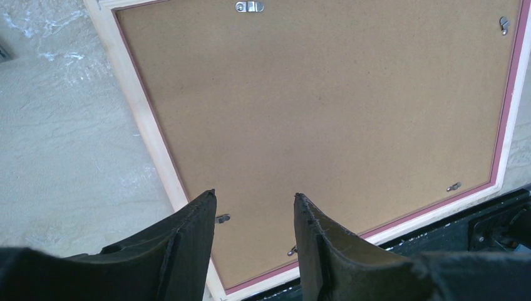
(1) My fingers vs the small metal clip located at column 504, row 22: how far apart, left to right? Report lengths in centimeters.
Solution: Right: 28.1 centimeters
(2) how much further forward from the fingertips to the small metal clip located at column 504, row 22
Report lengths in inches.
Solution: About 9.3 inches
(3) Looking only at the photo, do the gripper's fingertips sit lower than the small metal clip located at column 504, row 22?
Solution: Yes
